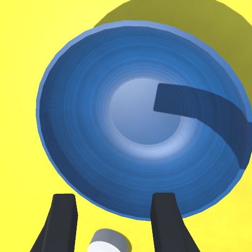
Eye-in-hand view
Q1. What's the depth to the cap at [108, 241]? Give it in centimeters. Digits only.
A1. 27.5

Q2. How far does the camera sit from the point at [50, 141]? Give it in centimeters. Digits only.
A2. 20.8

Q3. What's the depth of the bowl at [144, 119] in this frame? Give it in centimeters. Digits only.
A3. 22.0

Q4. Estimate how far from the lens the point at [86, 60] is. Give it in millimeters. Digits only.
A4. 192

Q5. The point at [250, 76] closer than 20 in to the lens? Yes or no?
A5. yes

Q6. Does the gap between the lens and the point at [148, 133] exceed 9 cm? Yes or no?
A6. yes

